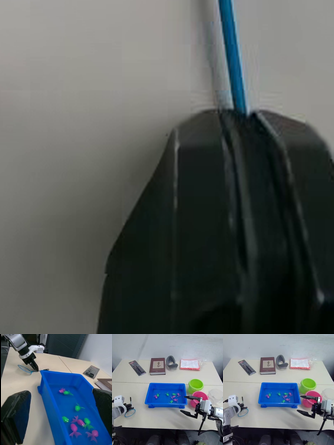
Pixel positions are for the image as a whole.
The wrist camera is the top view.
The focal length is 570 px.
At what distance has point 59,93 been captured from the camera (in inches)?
4.14

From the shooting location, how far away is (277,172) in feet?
0.232

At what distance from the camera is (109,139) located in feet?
0.341

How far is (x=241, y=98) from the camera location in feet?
0.332

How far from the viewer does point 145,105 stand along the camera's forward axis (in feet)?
0.343

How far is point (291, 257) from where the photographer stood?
0.061 meters

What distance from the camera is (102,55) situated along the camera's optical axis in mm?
106

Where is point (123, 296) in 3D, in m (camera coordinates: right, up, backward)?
(-0.005, -0.014, -0.062)

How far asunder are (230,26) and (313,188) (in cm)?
4.4

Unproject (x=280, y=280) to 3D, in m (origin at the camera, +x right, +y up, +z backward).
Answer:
(0.012, -0.012, -0.061)

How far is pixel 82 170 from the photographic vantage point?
10.3 centimetres

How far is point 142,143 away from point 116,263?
0.136 ft
